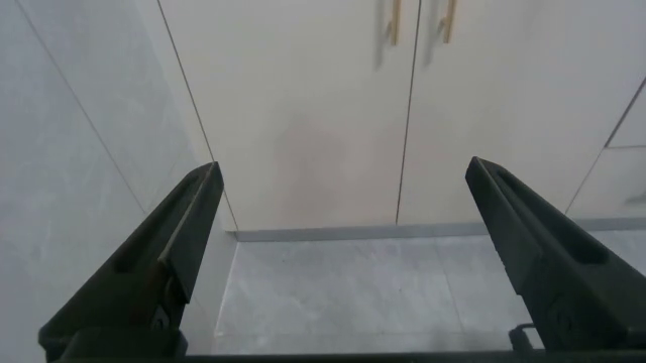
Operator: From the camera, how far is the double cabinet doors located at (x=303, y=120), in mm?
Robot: I'd estimate 603 mm.
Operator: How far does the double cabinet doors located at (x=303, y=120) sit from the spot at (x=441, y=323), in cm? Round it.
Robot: About 52 cm apart.
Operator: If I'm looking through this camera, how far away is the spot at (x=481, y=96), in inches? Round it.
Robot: It's about 23 in away.
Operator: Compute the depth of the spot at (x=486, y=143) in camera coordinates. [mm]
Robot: Maybe 644 mm.
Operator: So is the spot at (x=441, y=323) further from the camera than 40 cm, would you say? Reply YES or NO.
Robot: YES
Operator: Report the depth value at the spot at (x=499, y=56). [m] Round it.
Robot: Around 0.53 m.
